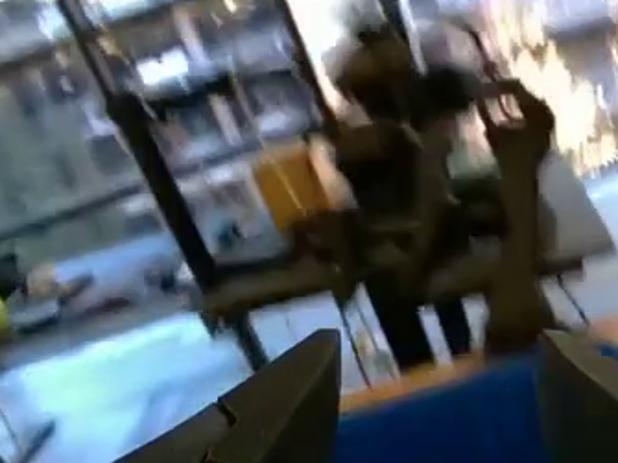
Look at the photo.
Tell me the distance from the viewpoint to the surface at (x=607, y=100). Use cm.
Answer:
323.7 centimeters
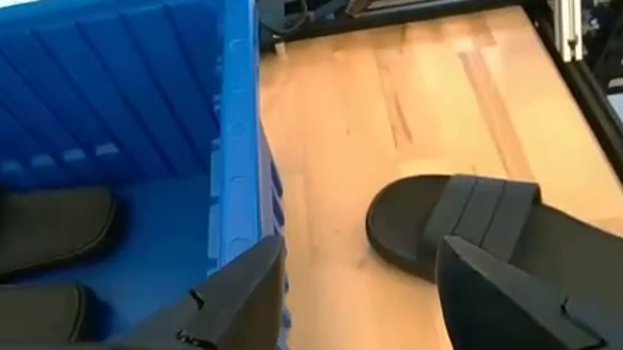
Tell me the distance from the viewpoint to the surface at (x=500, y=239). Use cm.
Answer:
32.6 centimeters
